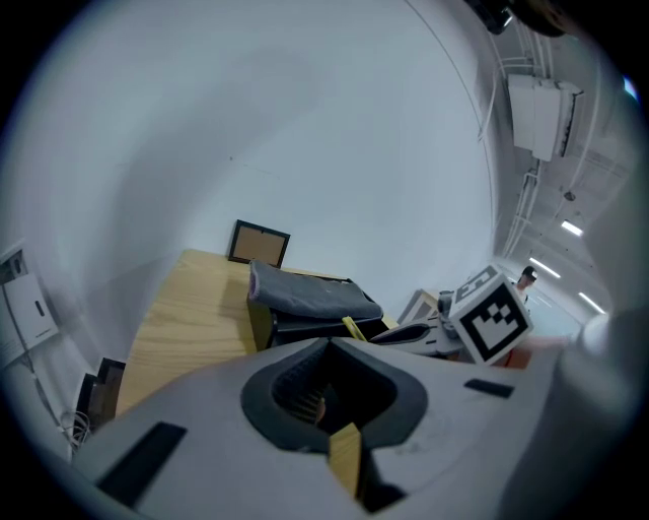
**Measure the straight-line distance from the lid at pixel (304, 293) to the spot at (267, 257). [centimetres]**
23.1 cm.

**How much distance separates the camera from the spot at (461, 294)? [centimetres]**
12.8 cm.

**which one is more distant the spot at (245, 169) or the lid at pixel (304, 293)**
The spot at (245, 169).

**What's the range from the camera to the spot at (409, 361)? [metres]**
0.064 m.

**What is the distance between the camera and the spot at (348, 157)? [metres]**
0.413 m.

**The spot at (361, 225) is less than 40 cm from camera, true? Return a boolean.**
False

